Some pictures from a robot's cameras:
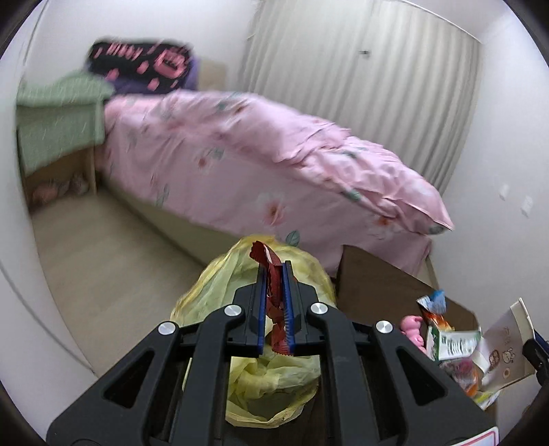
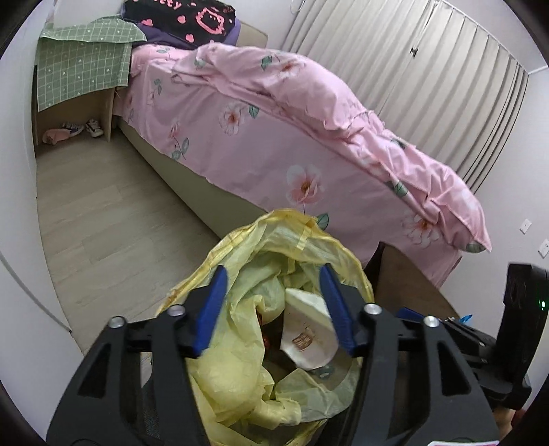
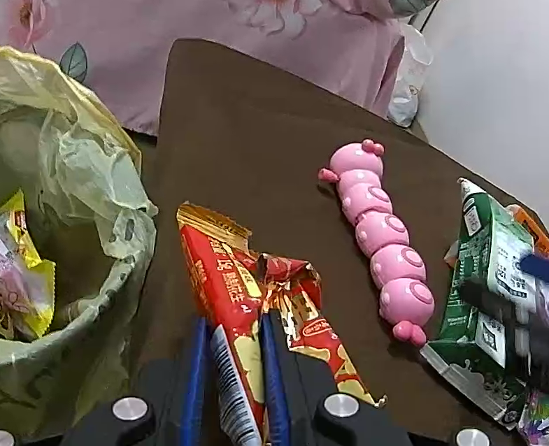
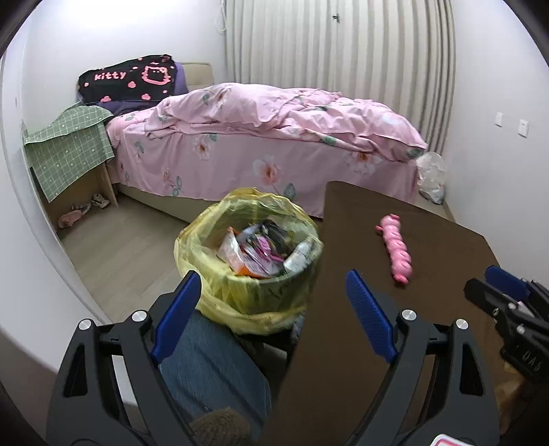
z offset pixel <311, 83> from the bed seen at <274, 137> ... 1349 mm.
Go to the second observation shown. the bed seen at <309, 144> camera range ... 492 mm.
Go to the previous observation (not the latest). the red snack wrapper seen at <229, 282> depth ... 125 mm.
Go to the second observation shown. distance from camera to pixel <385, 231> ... 460 mm.
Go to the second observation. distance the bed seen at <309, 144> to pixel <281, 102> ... 129 mm.
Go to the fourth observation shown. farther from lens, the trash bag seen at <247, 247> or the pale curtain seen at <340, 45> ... The pale curtain.
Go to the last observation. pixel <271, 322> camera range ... 277 mm.
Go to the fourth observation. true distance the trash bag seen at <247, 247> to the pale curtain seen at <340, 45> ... 2374 mm.
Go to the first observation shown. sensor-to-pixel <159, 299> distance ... 712 mm.
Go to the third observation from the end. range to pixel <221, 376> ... 122 mm.
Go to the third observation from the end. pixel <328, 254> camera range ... 255 mm.
